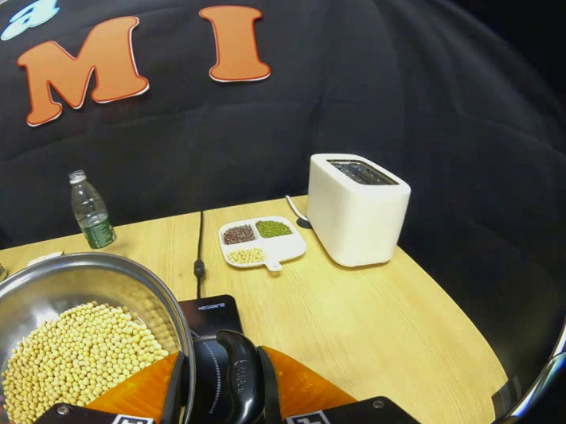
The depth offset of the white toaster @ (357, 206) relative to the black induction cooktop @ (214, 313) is 3.6 inches.
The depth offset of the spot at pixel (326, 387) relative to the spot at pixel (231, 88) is -17.7 inches.
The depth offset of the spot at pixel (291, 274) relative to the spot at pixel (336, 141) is -11.7 inches.
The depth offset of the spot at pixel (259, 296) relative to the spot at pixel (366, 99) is -12.1 inches.
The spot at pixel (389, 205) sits 13.7 inches from the camera.
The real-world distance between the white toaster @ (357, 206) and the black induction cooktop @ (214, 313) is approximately 9.6 inches.
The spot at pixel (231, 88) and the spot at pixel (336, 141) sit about 12.5 inches from each other.
